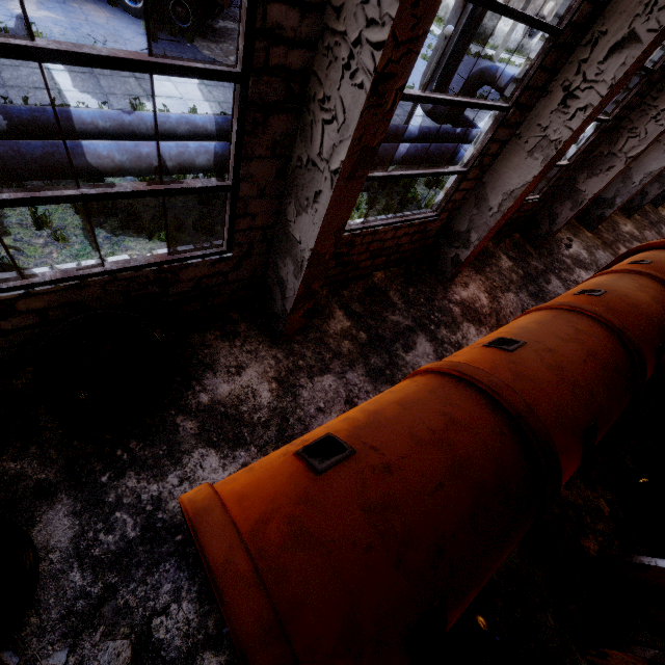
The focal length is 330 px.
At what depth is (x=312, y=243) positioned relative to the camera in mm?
3988

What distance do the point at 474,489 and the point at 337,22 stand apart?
13.3 feet

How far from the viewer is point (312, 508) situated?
7.91ft

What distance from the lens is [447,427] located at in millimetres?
3137

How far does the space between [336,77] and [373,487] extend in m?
3.48

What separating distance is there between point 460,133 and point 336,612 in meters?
14.2

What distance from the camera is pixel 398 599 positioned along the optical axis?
2.25 metres

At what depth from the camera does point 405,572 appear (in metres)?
2.33

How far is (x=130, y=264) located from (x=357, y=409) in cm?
308

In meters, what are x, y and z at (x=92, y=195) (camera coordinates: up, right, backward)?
(1.24, -2.17, -3.01)

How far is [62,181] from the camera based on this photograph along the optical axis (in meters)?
6.63

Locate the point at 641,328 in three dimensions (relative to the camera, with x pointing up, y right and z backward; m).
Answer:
(0.06, 4.94, -5.32)

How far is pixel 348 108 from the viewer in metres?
2.91

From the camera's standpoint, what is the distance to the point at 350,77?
2.79m

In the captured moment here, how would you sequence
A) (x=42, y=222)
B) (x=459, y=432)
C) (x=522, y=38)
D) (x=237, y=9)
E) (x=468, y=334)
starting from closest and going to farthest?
(x=459, y=432) < (x=42, y=222) < (x=468, y=334) < (x=237, y=9) < (x=522, y=38)

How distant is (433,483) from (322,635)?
1289 mm

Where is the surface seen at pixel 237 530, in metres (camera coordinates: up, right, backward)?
(-1.32, -0.64, -2.22)

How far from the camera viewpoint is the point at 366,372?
19.2 ft

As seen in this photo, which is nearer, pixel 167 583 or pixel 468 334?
pixel 167 583

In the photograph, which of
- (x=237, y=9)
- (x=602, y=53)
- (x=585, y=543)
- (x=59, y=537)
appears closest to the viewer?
(x=59, y=537)

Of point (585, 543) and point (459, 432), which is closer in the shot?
point (459, 432)

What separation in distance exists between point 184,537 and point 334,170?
4.36 metres
